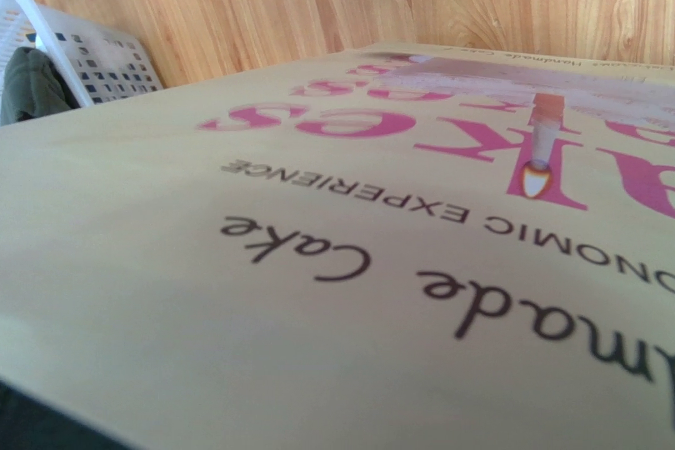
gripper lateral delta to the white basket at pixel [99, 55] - Left by 0.235 meters.
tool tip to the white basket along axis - 0.244 meters.
